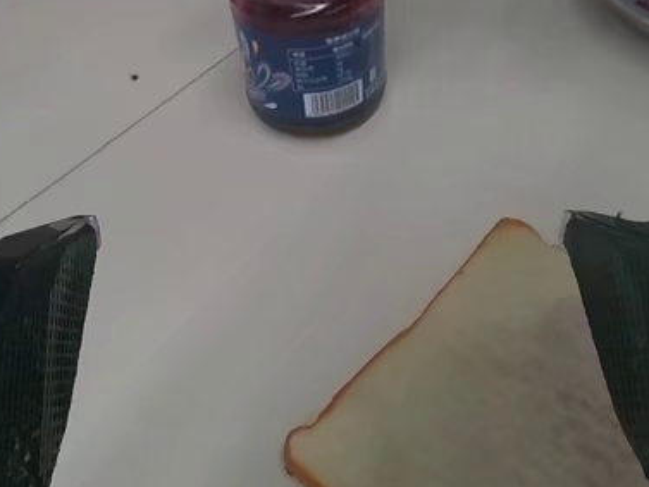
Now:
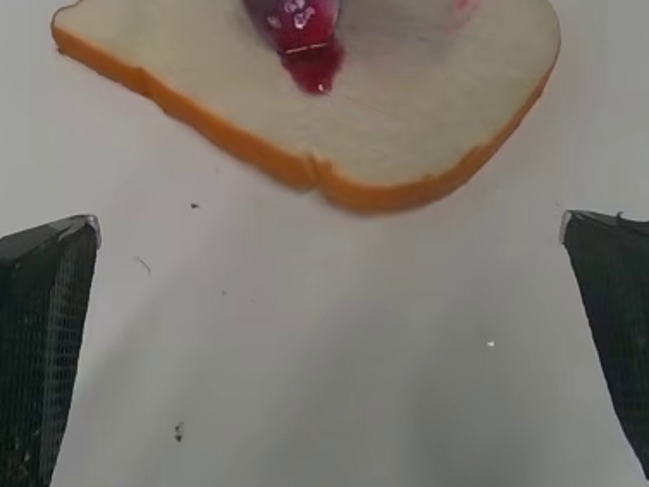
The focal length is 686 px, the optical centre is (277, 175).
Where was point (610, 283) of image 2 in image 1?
on the gripper
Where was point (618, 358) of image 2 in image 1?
on the gripper
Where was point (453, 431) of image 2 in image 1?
out of view
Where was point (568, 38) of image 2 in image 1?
out of view
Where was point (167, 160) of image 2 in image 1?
out of view
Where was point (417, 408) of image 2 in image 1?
out of view
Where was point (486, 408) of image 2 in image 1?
out of view
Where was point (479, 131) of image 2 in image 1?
out of view
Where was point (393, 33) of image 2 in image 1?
out of view
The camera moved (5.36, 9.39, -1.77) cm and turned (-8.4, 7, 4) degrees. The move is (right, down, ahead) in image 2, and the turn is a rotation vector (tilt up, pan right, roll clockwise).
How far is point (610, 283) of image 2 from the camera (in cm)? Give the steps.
Match in image 1: it moves with the camera, so can't triangulate
Depth by eye ≈ 8.9 cm
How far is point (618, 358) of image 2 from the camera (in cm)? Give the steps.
Match in image 1: it moves with the camera, so can't triangulate
Depth by eye ≈ 8.7 cm
